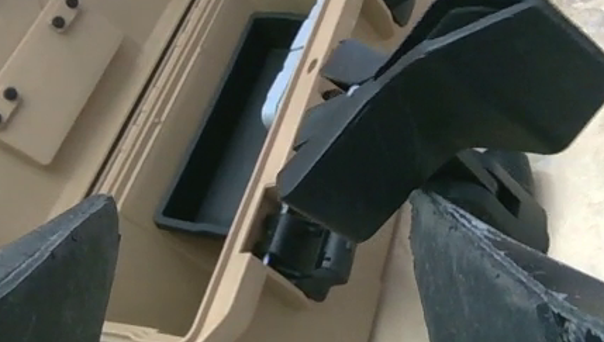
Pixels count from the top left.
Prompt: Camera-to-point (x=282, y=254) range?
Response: It's roughly 395 millimetres from the lens.

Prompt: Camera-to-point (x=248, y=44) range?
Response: It's roughly 681 millimetres from the lens.

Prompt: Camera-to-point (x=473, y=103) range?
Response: It's roughly 124 millimetres from the lens.

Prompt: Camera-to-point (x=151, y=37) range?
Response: It's roughly 670 millimetres from the lens.

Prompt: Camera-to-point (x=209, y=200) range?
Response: It's roughly 607 millimetres from the lens.

